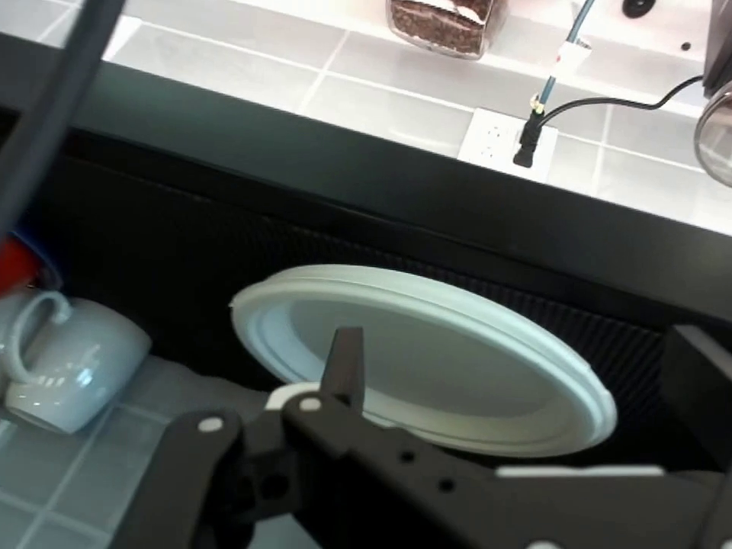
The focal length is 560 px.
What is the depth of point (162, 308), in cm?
43.3
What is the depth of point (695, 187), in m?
0.73
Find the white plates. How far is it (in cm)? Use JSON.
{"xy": [423, 362], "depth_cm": 32.4}
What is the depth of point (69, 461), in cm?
49.5
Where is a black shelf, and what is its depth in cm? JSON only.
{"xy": [302, 152], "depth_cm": 27.2}
